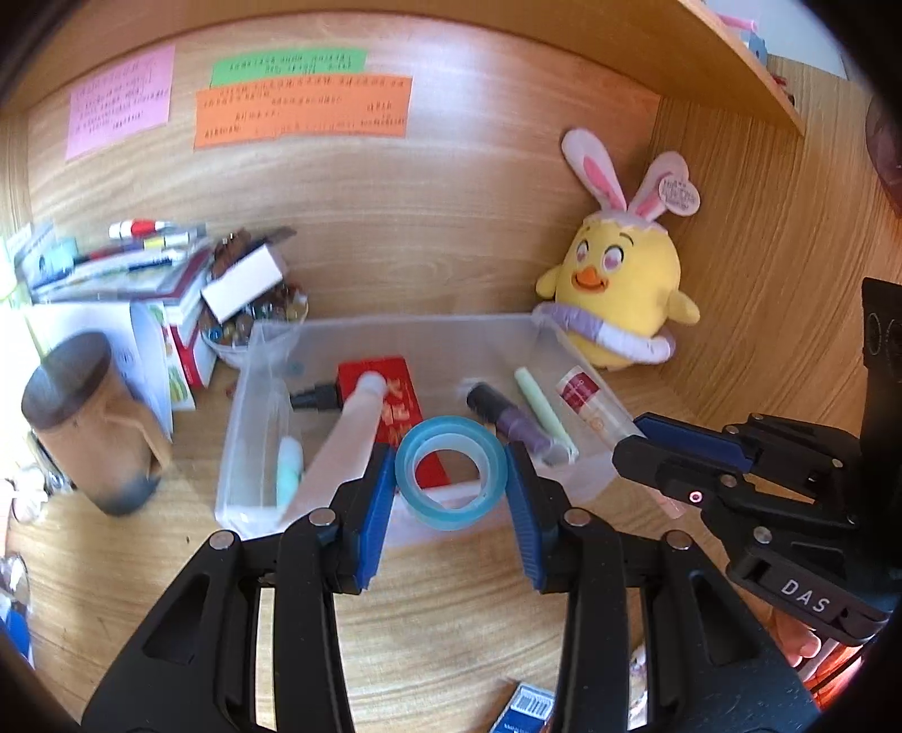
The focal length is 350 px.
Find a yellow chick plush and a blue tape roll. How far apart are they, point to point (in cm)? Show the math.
Yellow chick plush: pixel (615, 291), depth ≈ 31.1 cm
Blue tape roll: pixel (465, 436), depth ≈ 12.0 cm
Gap in the image plane ≈ 18.6 cm
Depth gap = 31.1 − 12.0 = 19.1 cm
Straight-line distance = √(gap in the image plane² + depth gap²) = √(18.6² + 19.1²) = 26.7 cm
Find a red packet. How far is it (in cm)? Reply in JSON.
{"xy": [402, 413], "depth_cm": 24.1}
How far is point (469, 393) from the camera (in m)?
0.293
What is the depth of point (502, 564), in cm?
20.0
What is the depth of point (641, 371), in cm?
39.5
